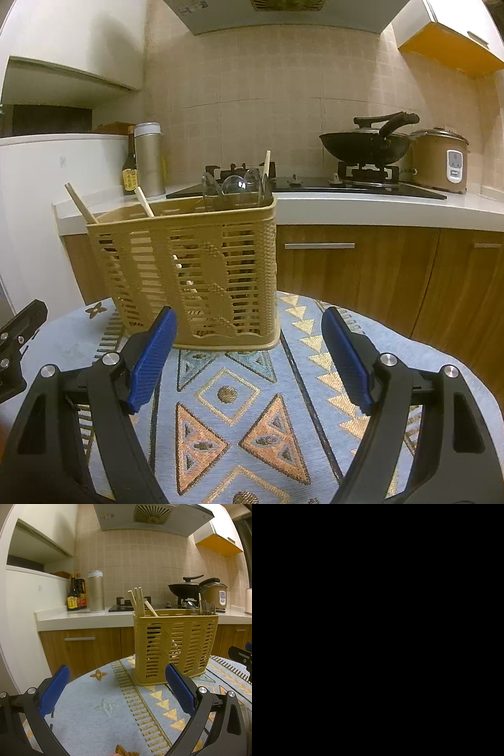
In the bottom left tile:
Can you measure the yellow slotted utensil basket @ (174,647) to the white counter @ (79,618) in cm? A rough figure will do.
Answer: roughly 38 centimeters
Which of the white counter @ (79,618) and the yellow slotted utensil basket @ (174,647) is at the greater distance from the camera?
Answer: The white counter is farther.
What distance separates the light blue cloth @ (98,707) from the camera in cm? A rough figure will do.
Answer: The camera is 18 centimeters from the light blue cloth @ (98,707).
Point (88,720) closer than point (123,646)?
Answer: Yes.
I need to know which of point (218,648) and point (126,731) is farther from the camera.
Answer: Point (218,648) is the farther one.
